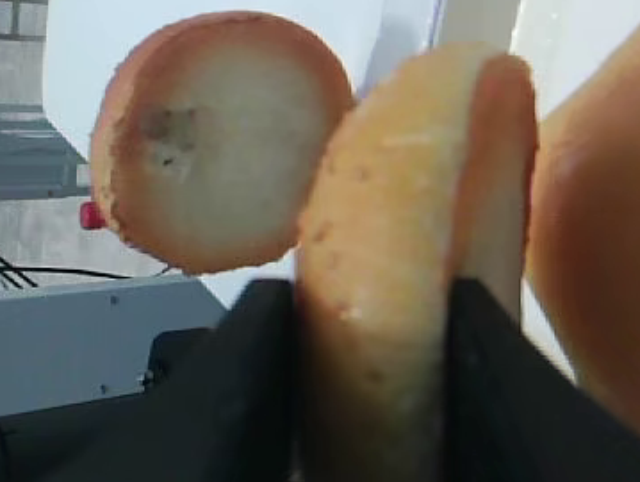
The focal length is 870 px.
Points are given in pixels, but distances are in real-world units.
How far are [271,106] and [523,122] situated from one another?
0.167 m

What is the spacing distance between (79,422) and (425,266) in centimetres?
35.8

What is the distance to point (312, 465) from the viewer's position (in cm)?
11.6

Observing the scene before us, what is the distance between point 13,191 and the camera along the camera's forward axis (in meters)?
1.202

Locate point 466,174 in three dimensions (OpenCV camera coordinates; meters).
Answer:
(0.019, -0.009, 0.114)

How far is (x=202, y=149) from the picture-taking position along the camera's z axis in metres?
0.293

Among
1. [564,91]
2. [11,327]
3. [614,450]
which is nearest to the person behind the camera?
[614,450]

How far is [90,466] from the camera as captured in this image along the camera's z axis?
0.077 m

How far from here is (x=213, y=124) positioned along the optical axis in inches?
11.50

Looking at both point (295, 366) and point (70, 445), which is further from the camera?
point (70, 445)

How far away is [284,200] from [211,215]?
1.17 inches

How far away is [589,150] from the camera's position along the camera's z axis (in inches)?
6.82

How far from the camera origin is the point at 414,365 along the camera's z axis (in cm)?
10.5

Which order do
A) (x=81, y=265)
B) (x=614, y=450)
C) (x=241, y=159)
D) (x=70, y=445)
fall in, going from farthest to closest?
(x=81, y=265)
(x=70, y=445)
(x=241, y=159)
(x=614, y=450)

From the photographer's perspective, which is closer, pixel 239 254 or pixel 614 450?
pixel 614 450

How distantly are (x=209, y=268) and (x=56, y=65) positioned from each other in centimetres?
38.7

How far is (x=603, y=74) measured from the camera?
0.567 ft

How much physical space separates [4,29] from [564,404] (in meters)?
2.801

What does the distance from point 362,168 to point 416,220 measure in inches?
0.41

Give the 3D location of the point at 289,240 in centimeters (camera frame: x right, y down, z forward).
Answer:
(-1.1, 0.0, 32.8)

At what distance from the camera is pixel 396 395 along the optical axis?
10.6 cm

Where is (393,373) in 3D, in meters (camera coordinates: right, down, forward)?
(0.009, 0.016, 0.105)

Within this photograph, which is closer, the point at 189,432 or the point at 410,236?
the point at 189,432
